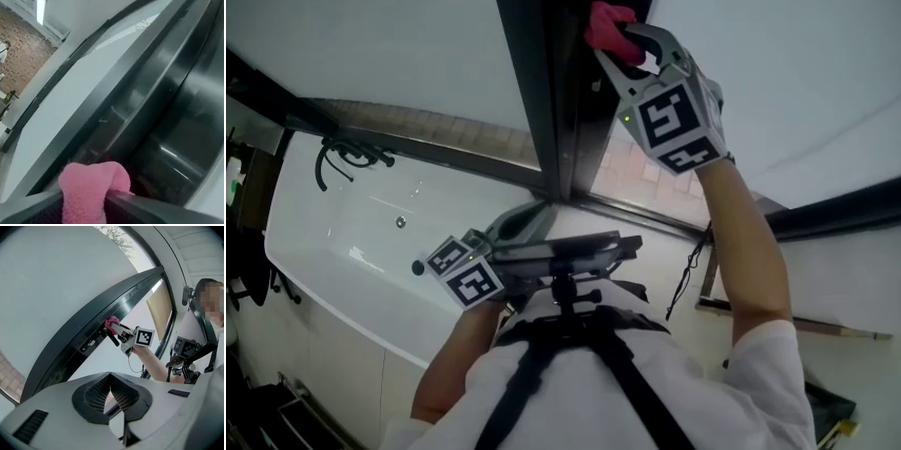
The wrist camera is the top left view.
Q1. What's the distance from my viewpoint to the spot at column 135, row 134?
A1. 13.9 centimeters, roughly.

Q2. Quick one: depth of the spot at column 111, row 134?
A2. Looks like 13.4 centimeters.

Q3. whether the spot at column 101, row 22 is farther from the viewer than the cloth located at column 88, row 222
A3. Yes

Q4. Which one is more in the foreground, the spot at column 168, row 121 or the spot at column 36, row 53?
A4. Should be the spot at column 168, row 121.

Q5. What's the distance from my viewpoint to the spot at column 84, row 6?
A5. Roughly 182.8 centimeters from the viewpoint.

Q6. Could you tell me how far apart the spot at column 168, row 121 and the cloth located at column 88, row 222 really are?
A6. Looks like 12.8 centimeters.

